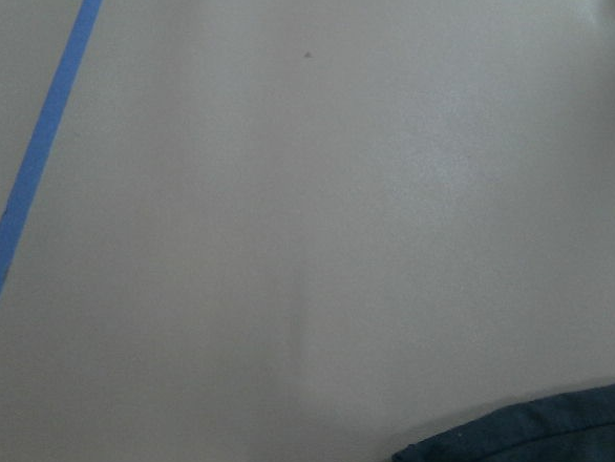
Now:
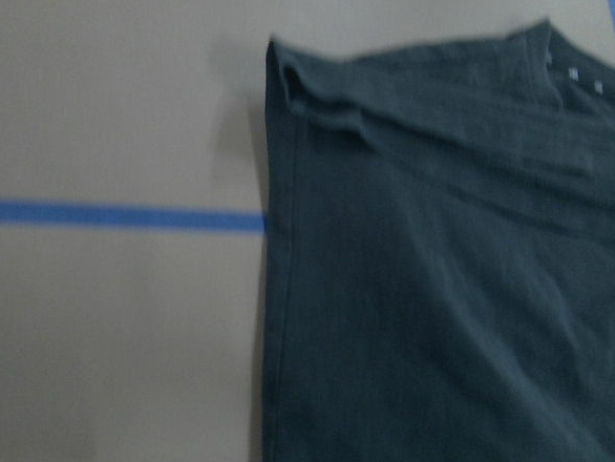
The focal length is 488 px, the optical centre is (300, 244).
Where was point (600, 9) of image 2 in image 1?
out of view
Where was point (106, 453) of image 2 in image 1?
out of view
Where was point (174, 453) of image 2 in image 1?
out of view
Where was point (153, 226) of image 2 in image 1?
out of view
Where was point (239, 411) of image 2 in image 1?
out of view
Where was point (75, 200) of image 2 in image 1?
out of view
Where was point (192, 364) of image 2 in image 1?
out of view
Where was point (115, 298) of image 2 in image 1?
out of view
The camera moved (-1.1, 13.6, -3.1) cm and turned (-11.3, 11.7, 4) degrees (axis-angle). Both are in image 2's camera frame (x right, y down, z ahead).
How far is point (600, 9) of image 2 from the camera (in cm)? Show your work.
Match in image 1: out of view, so can't triangulate
Depth by eye ≈ 33.4 cm
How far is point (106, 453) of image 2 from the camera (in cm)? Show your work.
Match in image 1: out of view, so can't triangulate
Depth by eye ≈ 18.2 cm
